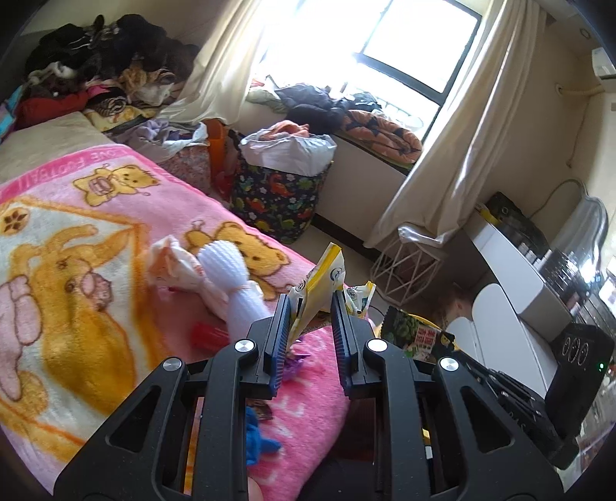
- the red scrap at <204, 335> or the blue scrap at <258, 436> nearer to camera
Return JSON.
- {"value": "blue scrap"}
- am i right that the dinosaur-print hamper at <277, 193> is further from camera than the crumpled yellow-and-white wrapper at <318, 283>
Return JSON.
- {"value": true}
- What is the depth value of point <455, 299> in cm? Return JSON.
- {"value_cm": 110.0}
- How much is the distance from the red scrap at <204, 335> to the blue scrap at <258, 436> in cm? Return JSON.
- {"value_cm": 12.8}
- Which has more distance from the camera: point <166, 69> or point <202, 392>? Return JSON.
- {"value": "point <166, 69>"}
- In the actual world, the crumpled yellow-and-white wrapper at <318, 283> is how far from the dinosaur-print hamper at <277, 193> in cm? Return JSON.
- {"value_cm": 111.9}
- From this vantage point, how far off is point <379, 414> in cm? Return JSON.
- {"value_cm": 5.7}
